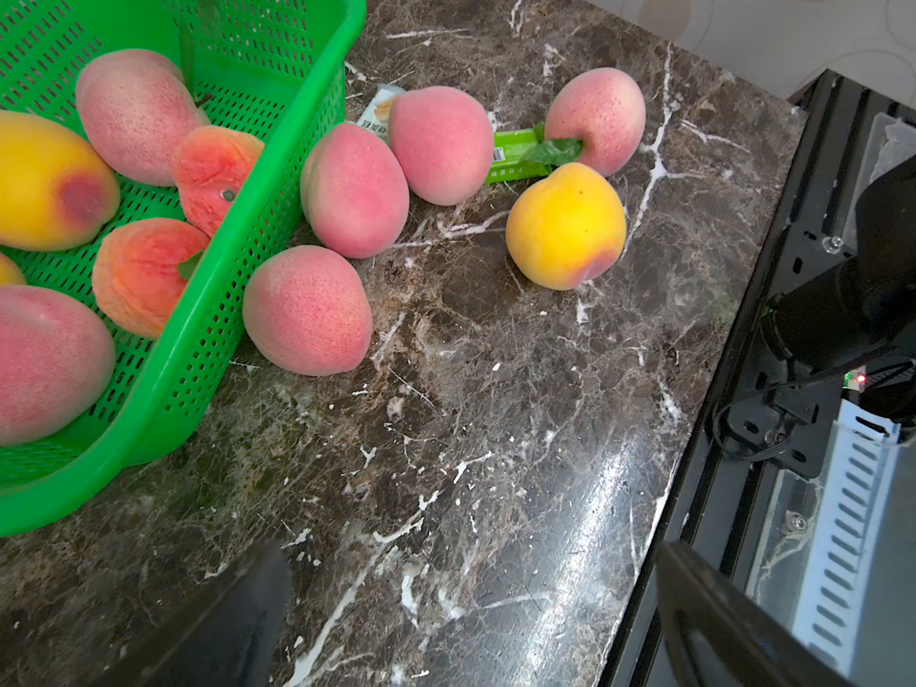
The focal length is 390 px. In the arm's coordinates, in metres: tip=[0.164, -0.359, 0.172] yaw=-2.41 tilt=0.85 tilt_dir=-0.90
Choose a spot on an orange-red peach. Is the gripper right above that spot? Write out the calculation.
Orange-red peach: at (19, 351)
Spot straight below the gripper: (452, 524)
Offset right in the image: about -0.220 m
Offset up in the image: about 0.079 m
Image right, in the arm's axes = (cos(yaw), sin(yaw)) = (cos(-2.41), sin(-2.41)) = (-0.744, -0.668)
Image up, in the arm's axes = (-sin(yaw), cos(yaw)) = (0.668, -0.744)
Move = offset right * image right + offset up * image up = -0.220 * (-0.744, -0.668) + 0.079 * (0.668, -0.744) = (0.216, 0.088) m
Target = tip + move = (0.164, -0.359) + (0.216, 0.088) = (0.380, -0.271) m
Distance to move = sqrt(0.216^2 + 0.088^2) = 0.233 m
Lined up (within 0.02 m)? 0.233 >= 0.02, so no
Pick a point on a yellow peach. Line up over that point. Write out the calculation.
Yellow peach: at (565, 225)
Spot straight below the gripper: (452, 524)
Offset right in the image: about 0.070 m
Offset up in the image: about 0.167 m
Image right, in the arm's axes = (cos(yaw), sin(yaw)) = (cos(-2.41), sin(-2.41)) = (-0.744, -0.668)
Image up, in the arm's axes = (-sin(yaw), cos(yaw)) = (0.668, -0.744)
Move = offset right * image right + offset up * image up = 0.070 * (-0.744, -0.668) + 0.167 * (0.668, -0.744) = (0.059, -0.171) m
Target = tip + move = (0.164, -0.359) + (0.059, -0.171) = (0.223, -0.530) m
Distance to move = sqrt(0.059^2 + (-0.171)^2) = 0.181 m
Lined up to begin with (within 0.02 m)? 0.181 >= 0.02, so no
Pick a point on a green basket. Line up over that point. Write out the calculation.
Green basket: at (244, 70)
Spot straight below the gripper: (452, 524)
Offset right in the image: about -0.190 m
Offset up in the image: about 0.352 m
Image right, in the arm's axes = (cos(yaw), sin(yaw)) = (cos(-2.41), sin(-2.41)) = (-0.744, -0.668)
Image up, in the arm's axes = (-sin(yaw), cos(yaw)) = (0.668, -0.744)
Move = offset right * image right + offset up * image up = -0.190 * (-0.744, -0.668) + 0.352 * (0.668, -0.744) = (0.376, -0.135) m
Target = tip + move = (0.164, -0.359) + (0.376, -0.135) = (0.540, -0.494) m
Distance to move = sqrt(0.376^2 + (-0.135)^2) = 0.400 m
Lined up to begin with (within 0.02 m)? 0.400 >= 0.02, so no
